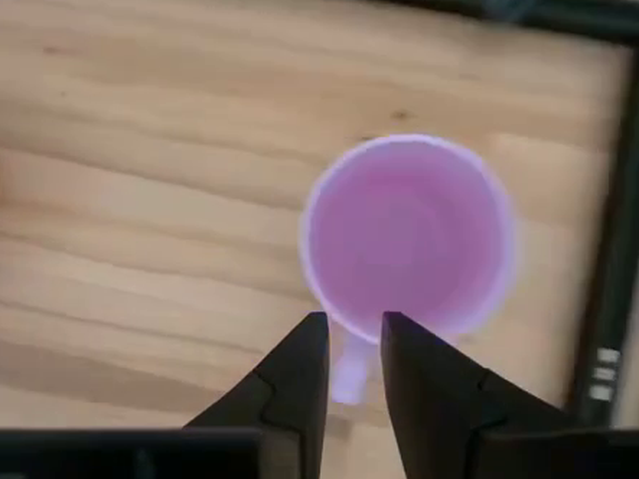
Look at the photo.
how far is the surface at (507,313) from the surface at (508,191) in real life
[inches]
2.8 inches or so.

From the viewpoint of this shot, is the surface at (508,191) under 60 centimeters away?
Yes.

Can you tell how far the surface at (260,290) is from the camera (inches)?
Looks like 11.0 inches.

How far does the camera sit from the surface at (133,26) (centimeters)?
29.4 centimeters.

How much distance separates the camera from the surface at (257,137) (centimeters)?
Around 28.5 centimeters.

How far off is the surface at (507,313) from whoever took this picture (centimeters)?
Close to 27.1 centimeters.

